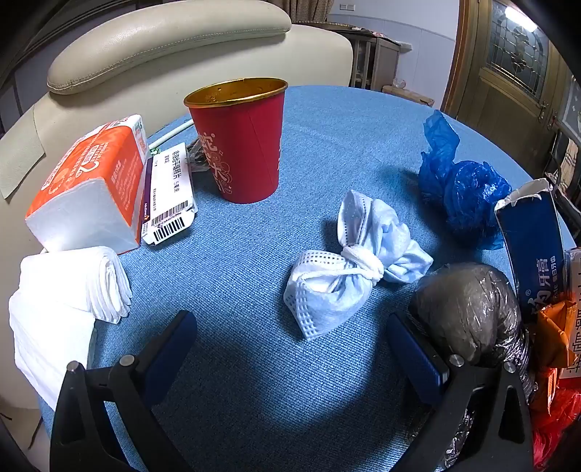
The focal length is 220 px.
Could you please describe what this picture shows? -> A gripper's dark fingers reach over a blue surface holding a crumpled, knotted light blue item, a red cup, a few boxes, bunched dark bags and some colourful packaging, with a pale padded seat behind.
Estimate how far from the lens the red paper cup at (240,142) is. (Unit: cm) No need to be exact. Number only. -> 12
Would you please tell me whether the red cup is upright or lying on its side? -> The red cup is standing upright.
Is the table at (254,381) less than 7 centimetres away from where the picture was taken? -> no
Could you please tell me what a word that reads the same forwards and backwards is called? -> It is called a palindrome.
